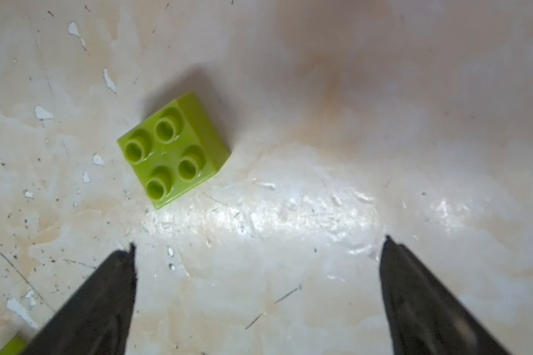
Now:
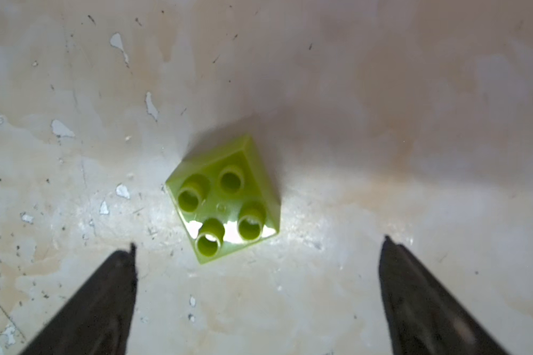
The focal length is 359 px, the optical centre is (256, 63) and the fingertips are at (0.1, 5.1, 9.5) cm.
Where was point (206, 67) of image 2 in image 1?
[147, 38]
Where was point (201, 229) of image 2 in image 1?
[150, 176]
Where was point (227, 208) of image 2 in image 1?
[170, 156]
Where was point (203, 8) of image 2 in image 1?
out of view
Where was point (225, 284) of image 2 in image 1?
[196, 232]
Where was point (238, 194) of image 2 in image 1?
[175, 141]
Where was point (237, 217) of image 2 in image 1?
[178, 162]
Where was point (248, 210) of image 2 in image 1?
[186, 154]
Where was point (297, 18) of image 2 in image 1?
out of view
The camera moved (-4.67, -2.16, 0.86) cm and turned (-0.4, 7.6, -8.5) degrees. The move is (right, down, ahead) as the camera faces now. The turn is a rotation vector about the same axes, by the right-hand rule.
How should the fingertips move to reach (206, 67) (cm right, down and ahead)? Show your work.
Match in image 1: (147, 38)
Lens distortion: small
Without the rotation = (147, 38) rotated by (0.4, -7.6, 8.5) degrees = (98, 14)
Disparity in x = 98 - 206 = -108 px
Pixels from centre = 98 - 256 = -158 px
Depth = (focal length × move right - pixels from centre × move ahead) / disparity = (359 × (-4.67) - (-158) × 0.86) / (-108) = (-1676.53 - (-135.88)) / (-108) = -1540.65 / (-108) = 14.3 cm
Right of the camera = (x - centre x) × depth / focal length = (206 - 256) × 14.3 / 359 = -2.0 cm
Down from the camera = (y - centre y) × depth / focal length = (67 - 63) × 14.3 / 359 = 0.2 cm
Offset = (right, down, depth) - fingertips = (-2.0, 0.2, 14.3) - (0.1, 5.1, 9.5) = (-2.1, -4.9, 4.8) cm
If I closed now, would that point be between the fingertips? no
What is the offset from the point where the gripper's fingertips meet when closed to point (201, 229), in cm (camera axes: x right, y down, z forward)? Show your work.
Match in image 1: (150, 176)
Lens distortion: small
Without the rotation = (150, 176) rotated by (0.4, -7.6, 8.5) degrees = (80, 158)
Disparity in x = 80 - 201 = -121 px
Pixels from centre = 80 - 256 = -176 px
Depth = (focal length × move right - pixels from centre × move ahead) / disparity = (359 × (-4.67) - (-176) × 0.86) / (-121) = (-1676.53 - (-151.36)) / (-121) = -1525.17 / (-121) = 12.6 cm
Right of the camera ≈ -1.9 cm
Down from the camera ≈ 5.4 cm
Offset = (right, down, depth) - fingertips = (-1.9, 5.4, 12.6) - (0.1, 5.1, 9.5) = (-2.0, 0.3, 3.1) cm
If I closed now, would that point be between the fingertips? no
